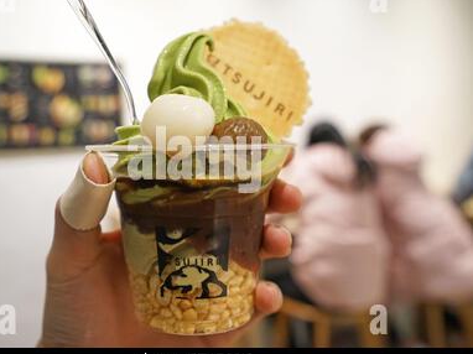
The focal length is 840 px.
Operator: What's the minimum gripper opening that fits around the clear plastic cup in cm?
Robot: Close to 8.7 cm.
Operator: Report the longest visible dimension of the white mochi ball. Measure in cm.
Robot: It's 3.0 cm long.
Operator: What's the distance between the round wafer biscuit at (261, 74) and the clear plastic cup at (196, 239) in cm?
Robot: The distance is about 9.4 cm.
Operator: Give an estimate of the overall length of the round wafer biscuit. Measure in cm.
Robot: Somewhere around 6.2 cm.
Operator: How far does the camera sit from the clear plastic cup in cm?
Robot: Close to 38.0 cm.
